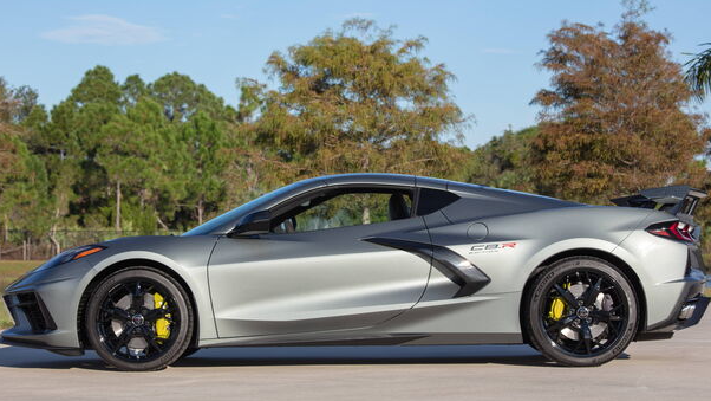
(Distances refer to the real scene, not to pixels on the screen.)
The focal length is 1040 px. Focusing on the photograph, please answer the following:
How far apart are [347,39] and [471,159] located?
587cm

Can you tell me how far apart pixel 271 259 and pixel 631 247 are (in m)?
2.49

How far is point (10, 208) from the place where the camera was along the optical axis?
1881 inches

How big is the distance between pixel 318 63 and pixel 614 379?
28086 mm

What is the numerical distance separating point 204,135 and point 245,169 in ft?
45.4

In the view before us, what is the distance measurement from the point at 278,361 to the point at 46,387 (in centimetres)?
194

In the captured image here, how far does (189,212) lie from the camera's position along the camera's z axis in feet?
222

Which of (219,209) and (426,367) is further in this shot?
(219,209)

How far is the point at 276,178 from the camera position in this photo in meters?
33.6

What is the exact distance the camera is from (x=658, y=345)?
28.8 feet

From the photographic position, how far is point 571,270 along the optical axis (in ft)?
23.4

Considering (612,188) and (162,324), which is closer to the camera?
(162,324)

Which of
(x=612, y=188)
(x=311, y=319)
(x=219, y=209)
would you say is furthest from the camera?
(x=219, y=209)

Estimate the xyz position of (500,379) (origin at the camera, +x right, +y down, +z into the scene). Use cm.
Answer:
(91, 112, 651)

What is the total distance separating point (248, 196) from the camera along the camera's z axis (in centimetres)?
4068

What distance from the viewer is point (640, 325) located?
720 cm

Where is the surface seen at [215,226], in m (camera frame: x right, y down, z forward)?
(-0.98, 0.18, 7.24)

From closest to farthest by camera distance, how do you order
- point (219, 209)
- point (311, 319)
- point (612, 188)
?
point (311, 319) → point (612, 188) → point (219, 209)

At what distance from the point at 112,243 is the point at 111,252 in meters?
0.14

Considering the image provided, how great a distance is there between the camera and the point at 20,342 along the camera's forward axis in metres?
7.14

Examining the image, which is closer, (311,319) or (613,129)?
(311,319)

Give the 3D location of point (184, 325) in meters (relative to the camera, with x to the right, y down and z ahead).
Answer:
(-1.15, 0.84, 6.99)

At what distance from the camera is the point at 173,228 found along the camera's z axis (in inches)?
2558
